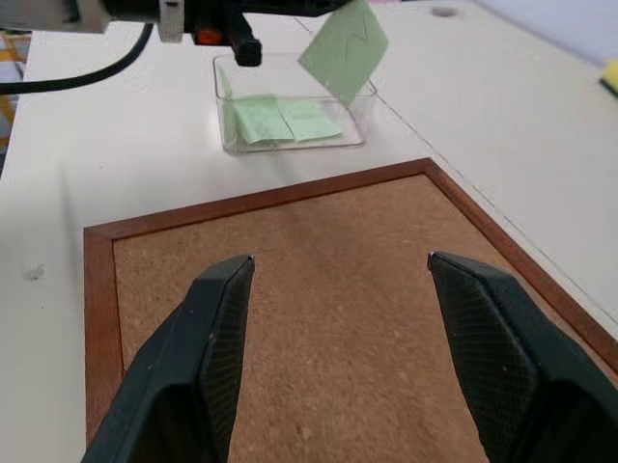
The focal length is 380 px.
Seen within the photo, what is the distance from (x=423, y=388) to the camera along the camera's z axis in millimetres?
202

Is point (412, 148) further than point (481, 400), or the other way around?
point (412, 148)

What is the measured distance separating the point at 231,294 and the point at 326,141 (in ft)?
1.07

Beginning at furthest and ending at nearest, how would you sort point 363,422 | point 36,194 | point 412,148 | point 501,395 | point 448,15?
point 448,15 > point 412,148 > point 36,194 > point 363,422 > point 501,395

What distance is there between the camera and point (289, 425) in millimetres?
185

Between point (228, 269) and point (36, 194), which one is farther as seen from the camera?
point (36, 194)

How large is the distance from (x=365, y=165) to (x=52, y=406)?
29.4 cm

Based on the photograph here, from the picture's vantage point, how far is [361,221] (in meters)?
0.29

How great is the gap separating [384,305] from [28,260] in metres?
0.25

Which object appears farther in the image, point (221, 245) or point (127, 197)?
point (127, 197)

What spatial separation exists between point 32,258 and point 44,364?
0.298 feet

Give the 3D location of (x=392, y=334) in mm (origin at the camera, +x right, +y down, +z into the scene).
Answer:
(53, 60, 223)

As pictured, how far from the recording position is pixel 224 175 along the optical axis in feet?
1.12

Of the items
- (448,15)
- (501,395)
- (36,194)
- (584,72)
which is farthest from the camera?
(448,15)

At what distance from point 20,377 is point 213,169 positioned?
0.693 ft

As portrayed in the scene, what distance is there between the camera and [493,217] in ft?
1.04

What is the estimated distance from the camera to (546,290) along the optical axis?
0.25 meters

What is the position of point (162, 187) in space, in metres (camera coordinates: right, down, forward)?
(-0.121, -0.039, 0.327)

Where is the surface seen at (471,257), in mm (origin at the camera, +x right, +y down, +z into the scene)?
(121, 17, 270)

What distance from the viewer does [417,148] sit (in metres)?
0.39

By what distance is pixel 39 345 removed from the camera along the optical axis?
0.22 metres

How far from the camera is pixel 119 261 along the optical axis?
0.841 ft

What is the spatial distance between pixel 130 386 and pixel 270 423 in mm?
146
